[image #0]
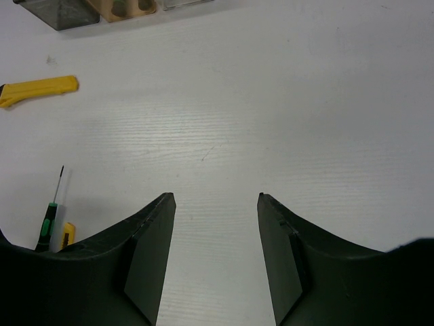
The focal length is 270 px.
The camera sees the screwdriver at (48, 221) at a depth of 0.328 m.
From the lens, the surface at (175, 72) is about 0.337 m away.
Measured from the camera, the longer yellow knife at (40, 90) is 0.365 m away.
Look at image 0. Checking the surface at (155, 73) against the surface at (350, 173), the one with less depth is the surface at (350, 173).
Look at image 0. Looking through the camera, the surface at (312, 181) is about 0.284 m away.
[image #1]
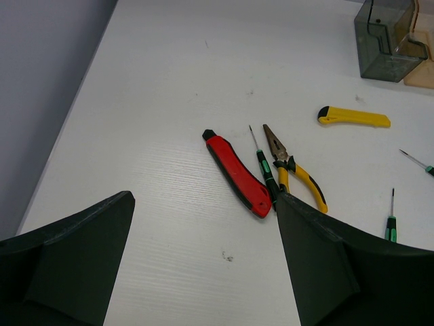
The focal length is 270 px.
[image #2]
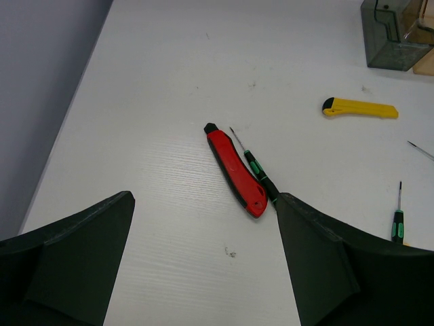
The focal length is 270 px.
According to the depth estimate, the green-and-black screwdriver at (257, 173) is 0.370 m from the camera.
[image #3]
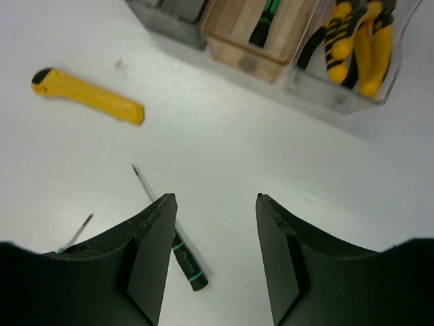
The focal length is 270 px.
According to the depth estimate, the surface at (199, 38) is 0.250 m from the camera.
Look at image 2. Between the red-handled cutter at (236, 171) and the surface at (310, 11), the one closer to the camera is the red-handled cutter at (236, 171).
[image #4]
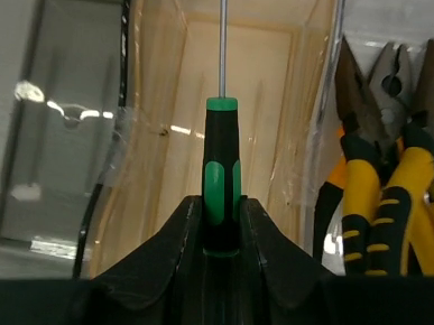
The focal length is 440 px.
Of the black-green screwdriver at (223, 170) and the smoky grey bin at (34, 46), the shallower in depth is the black-green screwdriver.
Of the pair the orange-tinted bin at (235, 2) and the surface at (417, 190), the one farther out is the orange-tinted bin at (235, 2).
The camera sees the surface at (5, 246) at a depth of 0.240 m.
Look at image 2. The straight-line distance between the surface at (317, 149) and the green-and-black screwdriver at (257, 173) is 0.108 m.
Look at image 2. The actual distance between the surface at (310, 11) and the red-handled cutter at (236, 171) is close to 0.370 m.
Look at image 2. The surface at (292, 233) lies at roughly 0.122 m from the camera.
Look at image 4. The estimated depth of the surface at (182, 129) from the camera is 0.240 m.
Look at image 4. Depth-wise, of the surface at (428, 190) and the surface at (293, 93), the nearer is the surface at (428, 190).
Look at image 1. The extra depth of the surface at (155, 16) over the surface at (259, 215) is 0.148 m.
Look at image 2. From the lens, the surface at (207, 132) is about 0.398 m away.
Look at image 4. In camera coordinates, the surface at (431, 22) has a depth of 0.215 m.
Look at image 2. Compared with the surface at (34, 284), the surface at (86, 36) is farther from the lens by 0.430 m.
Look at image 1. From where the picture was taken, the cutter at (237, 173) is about 0.371 m away.
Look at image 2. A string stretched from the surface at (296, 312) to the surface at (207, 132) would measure 0.268 m.
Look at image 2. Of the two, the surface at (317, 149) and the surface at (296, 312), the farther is the surface at (317, 149).
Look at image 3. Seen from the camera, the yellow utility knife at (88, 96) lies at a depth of 0.284 m.
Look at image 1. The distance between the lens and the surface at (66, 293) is 0.084 m.
